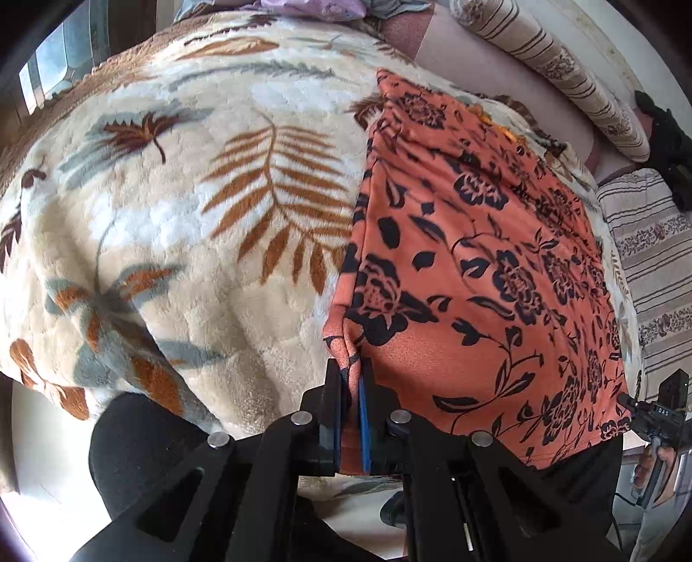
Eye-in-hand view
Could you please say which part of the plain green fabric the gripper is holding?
The fabric is actually orange with a dark floral pattern, and the gripper is holding its near left edge.
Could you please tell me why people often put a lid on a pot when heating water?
A lid keeps the heat in, so the water boils sooner.
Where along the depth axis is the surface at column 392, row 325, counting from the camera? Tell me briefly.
Depth: 146 mm.
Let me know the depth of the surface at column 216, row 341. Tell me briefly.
117 mm.
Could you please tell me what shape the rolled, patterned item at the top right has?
It is long and roughly cylindrical.
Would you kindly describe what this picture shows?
A black gripper is holding the edge of an orange fabric item with a dark floral pattern, which lies on a cream blanket decorated with brown and grey leaves, with striped and patterned textiles nearby and another gripper device held by a hand at the right.
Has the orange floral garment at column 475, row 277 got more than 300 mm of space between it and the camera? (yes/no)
No.
